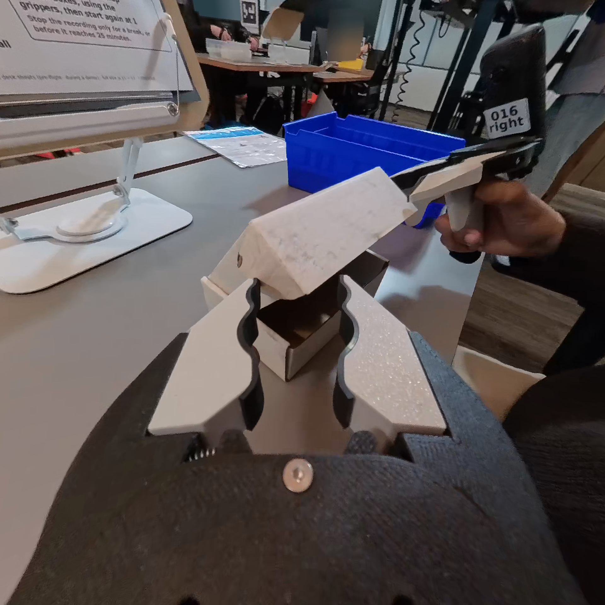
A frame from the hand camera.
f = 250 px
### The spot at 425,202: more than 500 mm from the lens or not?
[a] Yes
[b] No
b

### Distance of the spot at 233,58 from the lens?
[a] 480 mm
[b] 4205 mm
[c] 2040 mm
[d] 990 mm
c

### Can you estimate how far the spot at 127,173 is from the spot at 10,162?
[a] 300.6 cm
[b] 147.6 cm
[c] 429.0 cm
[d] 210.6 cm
a

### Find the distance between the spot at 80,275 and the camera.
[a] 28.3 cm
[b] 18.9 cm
a

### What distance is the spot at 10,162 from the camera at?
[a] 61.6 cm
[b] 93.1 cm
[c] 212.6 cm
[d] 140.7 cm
c

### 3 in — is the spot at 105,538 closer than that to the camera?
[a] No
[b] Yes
b

